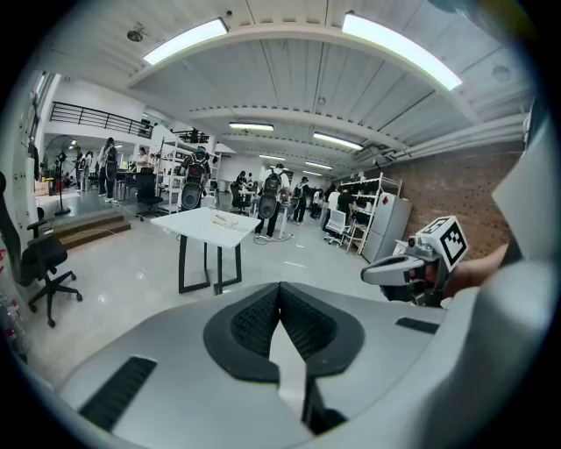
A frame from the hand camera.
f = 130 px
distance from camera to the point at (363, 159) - 3.53 m.
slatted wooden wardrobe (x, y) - No slatted wooden wardrobe in this image.
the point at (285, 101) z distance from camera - 2.16 m.
